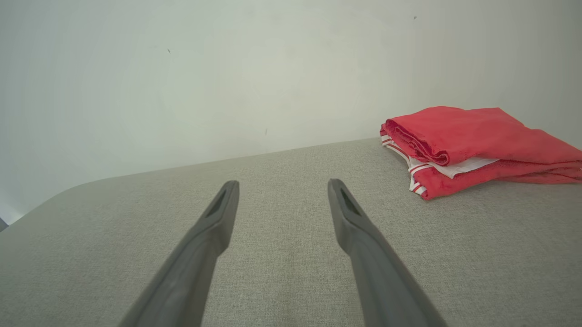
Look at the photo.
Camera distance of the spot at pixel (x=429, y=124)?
Approx. 30.5 cm

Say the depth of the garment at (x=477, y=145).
Approx. 23.3 cm

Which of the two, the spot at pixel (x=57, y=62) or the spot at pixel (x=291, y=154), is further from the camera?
The spot at pixel (x=57, y=62)

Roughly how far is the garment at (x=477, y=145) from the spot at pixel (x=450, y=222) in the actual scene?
Approx. 8.9 cm

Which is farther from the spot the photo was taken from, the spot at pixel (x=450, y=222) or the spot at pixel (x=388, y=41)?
The spot at pixel (x=388, y=41)

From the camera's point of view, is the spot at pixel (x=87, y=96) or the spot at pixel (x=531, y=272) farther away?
The spot at pixel (x=87, y=96)

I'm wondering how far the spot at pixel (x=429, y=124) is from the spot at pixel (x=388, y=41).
Approx. 30.1 cm

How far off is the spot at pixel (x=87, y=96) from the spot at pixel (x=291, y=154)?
Approx. 62.7 cm

